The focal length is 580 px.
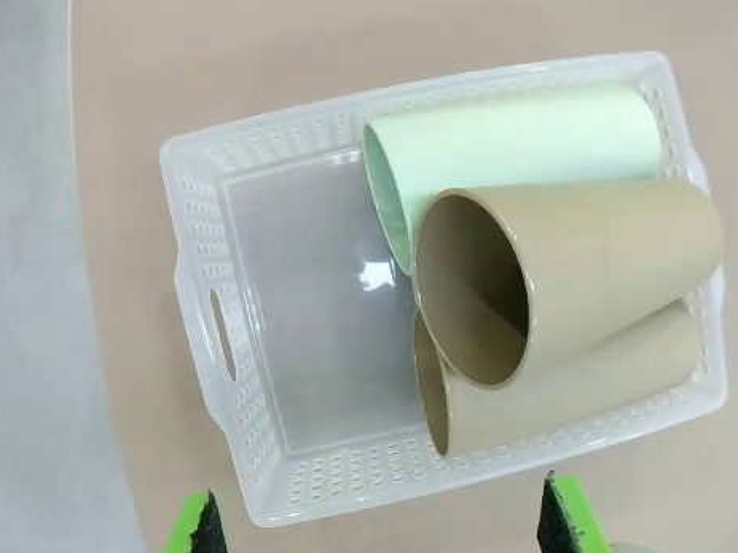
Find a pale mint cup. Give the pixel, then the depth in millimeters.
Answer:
(522, 150), 284 millimeters

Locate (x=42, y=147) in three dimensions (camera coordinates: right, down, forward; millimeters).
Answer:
(-766, -319, 1191)

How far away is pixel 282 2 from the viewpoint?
0.357m

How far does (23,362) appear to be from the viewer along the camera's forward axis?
120.0 cm

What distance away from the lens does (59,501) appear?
1206 millimetres

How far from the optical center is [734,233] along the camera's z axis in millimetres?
371

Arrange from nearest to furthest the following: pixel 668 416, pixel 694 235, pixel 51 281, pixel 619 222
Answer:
1. pixel 619 222
2. pixel 694 235
3. pixel 668 416
4. pixel 51 281

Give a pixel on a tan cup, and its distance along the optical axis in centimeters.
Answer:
(571, 389), 28.7 centimeters

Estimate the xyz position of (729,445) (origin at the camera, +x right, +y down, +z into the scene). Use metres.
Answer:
(0.282, 0.126, 0.376)

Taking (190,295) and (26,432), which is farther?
(26,432)

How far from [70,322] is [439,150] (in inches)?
46.58

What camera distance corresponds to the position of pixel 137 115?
35.6 centimetres

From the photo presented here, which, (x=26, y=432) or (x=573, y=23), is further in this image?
(x=26, y=432)

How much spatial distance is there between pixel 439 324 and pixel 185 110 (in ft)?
0.714

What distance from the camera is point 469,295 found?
0.289 meters

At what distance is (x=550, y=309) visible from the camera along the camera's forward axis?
0.694 feet

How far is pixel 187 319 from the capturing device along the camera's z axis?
29.9cm

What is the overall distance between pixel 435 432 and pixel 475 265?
109 millimetres

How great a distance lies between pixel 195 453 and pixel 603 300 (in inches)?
10.85
